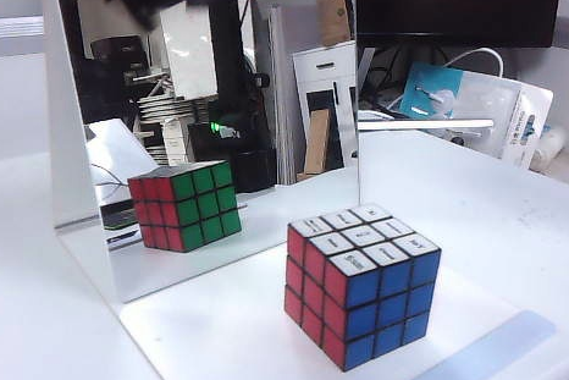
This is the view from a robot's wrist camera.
I'm wondering whether the cube located at 359,268 is less wide than 200 mm.
=> yes
Estimate depth: the cube located at 359,268. [millimetres]
=> 254 mm
